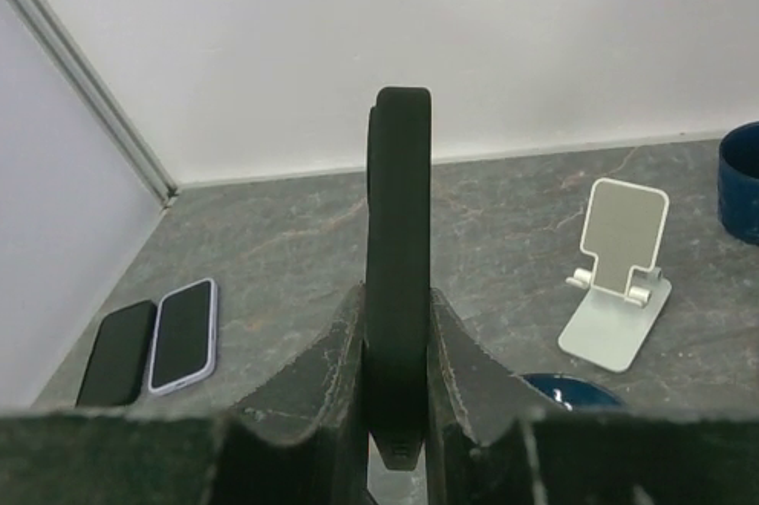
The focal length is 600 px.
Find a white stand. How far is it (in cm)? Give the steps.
Pixel: (626, 285)
Edge pixels: (596, 365), (645, 188)
Apparent span = sqrt((645 - 596)^2 + (365 - 188)^2) = 184 px
Real span ≈ 15.7 cm
Distance = focal length * real span / apparent span = 600 * 15.7 / 184 = 51.2 cm
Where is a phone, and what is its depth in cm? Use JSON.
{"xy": [184, 342], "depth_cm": 68.1}
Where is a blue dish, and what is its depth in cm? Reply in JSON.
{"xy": [571, 392], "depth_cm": 47.5}
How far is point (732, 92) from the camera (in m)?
0.675
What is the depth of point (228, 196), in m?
0.898
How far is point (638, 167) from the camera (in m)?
0.682
